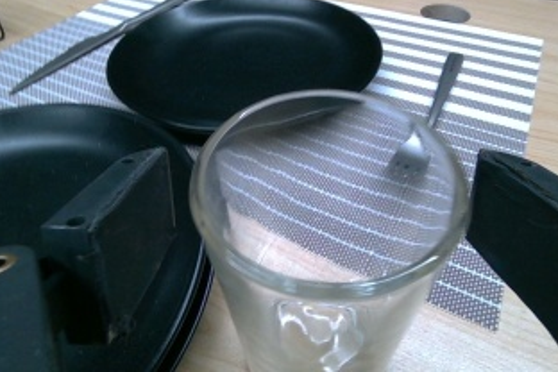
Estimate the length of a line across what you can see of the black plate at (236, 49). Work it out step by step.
Physical size ≈ 20.5 cm
Edge pixels: (116, 94), (363, 20)
Size in pixels = √((363 − 116)² + (94 − 20)²) = 258 px
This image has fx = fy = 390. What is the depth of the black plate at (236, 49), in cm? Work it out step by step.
Distance = focal length × physical size ÷ size in pixels = 390 × 20.5 ÷ 258 = 31.0 cm
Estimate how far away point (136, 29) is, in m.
0.331
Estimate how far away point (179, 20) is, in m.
0.359
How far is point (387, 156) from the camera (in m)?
0.125
